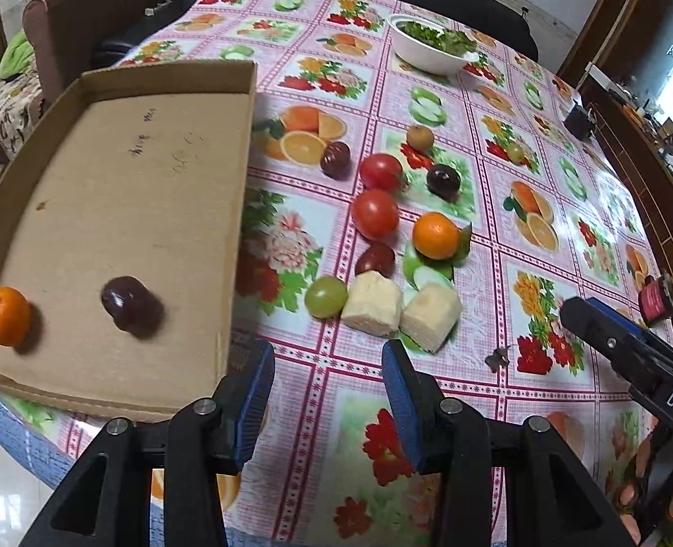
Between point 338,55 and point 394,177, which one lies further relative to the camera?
point 338,55

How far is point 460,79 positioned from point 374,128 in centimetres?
25.1

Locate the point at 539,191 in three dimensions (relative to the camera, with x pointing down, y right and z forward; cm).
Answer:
(-9.4, 23.7, 29.1)

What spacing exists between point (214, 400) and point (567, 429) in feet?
0.804

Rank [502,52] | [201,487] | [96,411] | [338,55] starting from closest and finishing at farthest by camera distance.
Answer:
[201,487]
[96,411]
[338,55]
[502,52]

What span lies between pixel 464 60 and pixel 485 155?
156 millimetres

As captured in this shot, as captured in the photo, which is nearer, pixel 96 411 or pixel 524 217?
pixel 96 411

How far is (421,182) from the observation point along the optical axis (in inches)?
9.83

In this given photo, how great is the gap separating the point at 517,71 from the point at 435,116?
0.366 meters

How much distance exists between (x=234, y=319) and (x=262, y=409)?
0.264 feet

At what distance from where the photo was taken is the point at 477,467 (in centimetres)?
5.4

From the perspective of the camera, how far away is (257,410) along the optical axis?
3.45 inches

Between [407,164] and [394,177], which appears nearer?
[394,177]

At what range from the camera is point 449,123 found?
307 mm

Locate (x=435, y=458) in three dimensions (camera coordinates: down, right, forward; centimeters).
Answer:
(4.7, 2.5, 6.5)

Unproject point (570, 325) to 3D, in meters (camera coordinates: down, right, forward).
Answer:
(0.029, 0.128, 0.129)

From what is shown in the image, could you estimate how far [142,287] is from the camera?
0.455 feet

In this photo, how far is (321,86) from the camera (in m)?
0.292

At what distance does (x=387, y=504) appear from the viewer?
125 mm

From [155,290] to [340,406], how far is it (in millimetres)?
123

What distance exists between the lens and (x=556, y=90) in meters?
0.462

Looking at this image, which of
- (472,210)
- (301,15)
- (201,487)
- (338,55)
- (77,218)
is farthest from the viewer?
(301,15)

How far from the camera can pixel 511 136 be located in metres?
0.331
